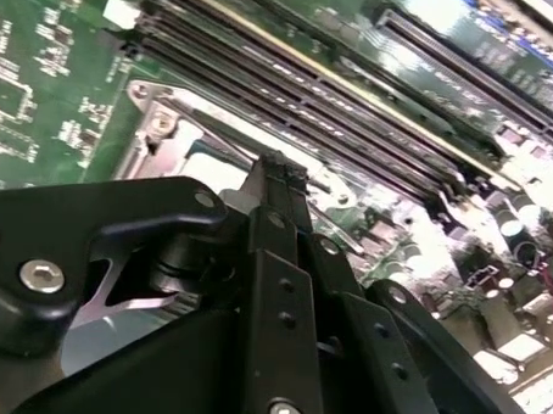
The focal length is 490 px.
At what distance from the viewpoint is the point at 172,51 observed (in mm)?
167

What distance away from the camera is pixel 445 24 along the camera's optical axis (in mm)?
167

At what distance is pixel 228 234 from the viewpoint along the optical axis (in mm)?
114

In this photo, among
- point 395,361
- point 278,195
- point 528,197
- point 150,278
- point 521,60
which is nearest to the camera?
point 395,361

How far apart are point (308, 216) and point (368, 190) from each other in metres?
0.08

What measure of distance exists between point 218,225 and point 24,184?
136 millimetres

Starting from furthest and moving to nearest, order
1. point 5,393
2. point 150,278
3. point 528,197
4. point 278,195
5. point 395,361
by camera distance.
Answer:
1. point 528,197
2. point 278,195
3. point 150,278
4. point 395,361
5. point 5,393

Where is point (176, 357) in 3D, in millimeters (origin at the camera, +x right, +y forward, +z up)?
(-15, 72, -23)

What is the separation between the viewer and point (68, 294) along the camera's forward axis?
6.9cm

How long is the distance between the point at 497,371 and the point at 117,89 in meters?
0.21

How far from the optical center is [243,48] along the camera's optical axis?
0.551 feet

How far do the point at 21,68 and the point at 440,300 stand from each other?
213 mm

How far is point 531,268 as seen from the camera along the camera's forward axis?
21.0 centimetres

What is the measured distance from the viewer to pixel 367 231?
0.21 metres

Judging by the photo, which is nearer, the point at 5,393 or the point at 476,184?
the point at 5,393

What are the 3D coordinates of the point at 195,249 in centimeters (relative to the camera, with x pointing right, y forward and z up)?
(-1.8, 10.6, -0.9)

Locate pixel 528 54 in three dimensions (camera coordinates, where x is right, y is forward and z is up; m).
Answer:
(0.086, 0.174, 0.052)

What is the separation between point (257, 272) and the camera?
9.1cm

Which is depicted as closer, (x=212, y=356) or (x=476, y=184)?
(x=212, y=356)

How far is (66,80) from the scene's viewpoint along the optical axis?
17.7 cm

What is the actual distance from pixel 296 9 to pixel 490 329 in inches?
6.75

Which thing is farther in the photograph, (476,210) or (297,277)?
(476,210)

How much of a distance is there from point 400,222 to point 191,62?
0.370 feet
